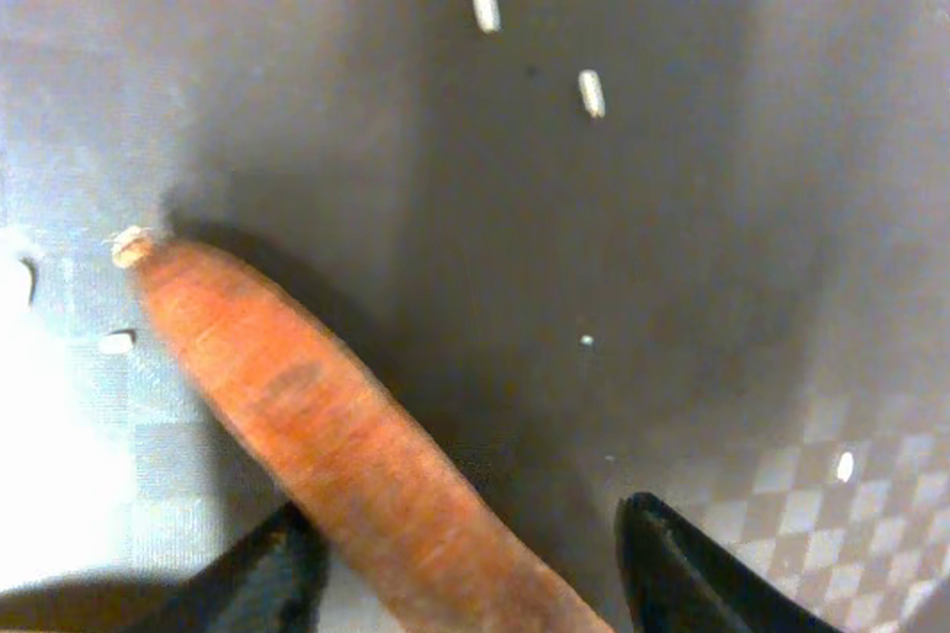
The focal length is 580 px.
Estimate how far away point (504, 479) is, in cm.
10.7
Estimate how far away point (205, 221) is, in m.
0.078
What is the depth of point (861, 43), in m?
0.110
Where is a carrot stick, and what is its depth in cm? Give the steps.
Location: (358, 463)
Edges: (299, 503), (401, 407)
Size in the image = √((401 − 299)² + (503 − 407)²) = 140 px
Real size ≈ 1.9 cm
Depth = focal length × real size ÷ size in the image = 580 × 1.9 ÷ 140 = 7.9 cm
